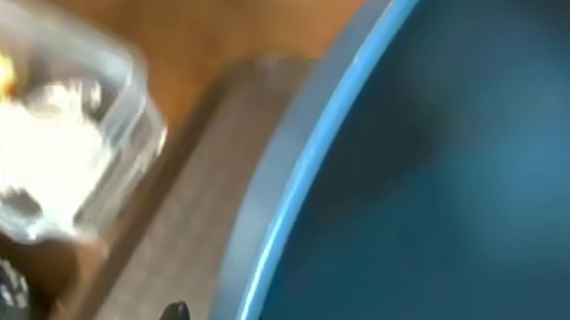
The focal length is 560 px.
### In this picture, how far from the camera is the spot at pixel (442,136)?
It's 5.2in away.

### In this picture, how far from the camera is the spot at pixel (60,33)?
It's 14.7in away.

### In this picture, how far from the camera is the spot at pixel (435,29)?
It's 4.6in away.

### In this picture, how far from the camera is the spot at pixel (117,233)?
It's 15.7in away.

